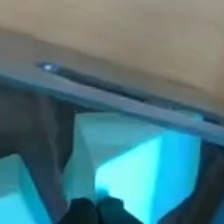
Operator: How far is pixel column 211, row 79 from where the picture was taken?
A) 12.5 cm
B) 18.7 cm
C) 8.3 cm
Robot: B
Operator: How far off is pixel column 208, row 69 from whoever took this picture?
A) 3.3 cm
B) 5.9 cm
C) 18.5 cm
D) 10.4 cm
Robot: C
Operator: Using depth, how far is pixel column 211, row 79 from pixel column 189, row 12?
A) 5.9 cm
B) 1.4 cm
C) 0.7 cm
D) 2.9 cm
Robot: D
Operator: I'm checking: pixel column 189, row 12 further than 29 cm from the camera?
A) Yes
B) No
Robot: B
